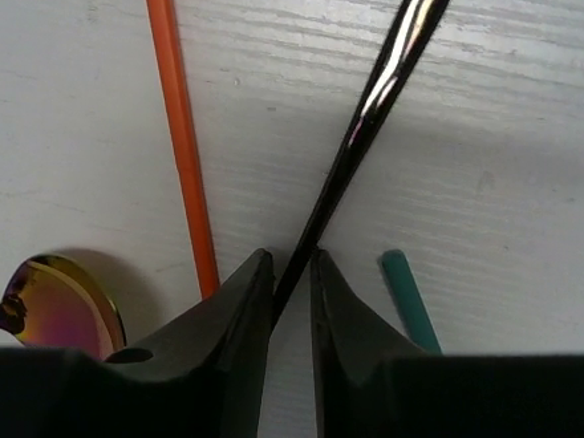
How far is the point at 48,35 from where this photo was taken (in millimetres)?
145

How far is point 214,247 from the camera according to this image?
0.499 ft

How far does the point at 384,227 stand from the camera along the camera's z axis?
145 millimetres

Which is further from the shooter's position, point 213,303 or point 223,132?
point 223,132

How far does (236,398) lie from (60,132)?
0.104 m

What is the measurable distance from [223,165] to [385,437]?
11.9cm

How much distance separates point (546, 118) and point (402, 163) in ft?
0.129

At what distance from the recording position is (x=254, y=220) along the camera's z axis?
5.86 inches

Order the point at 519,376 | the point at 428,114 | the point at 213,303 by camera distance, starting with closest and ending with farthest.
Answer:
the point at 519,376 → the point at 213,303 → the point at 428,114

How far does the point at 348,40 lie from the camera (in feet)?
0.444

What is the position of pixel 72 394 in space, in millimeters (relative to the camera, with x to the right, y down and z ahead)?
(-14, 11, 34)

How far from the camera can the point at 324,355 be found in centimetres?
7.8

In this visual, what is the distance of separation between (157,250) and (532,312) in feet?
0.359

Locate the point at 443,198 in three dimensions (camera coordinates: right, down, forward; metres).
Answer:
(0.042, -0.006, 0.141)

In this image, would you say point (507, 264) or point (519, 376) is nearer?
point (519, 376)

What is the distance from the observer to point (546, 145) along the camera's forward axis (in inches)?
5.30

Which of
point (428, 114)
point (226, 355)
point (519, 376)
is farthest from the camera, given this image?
point (428, 114)

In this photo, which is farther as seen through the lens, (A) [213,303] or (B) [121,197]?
(B) [121,197]

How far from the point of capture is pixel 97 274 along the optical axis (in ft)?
0.519

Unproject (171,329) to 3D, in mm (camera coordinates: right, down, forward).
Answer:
(-21, 19, 91)

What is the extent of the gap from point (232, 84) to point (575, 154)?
9.4cm

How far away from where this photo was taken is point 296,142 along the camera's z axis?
143mm

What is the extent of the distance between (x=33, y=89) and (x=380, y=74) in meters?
0.097
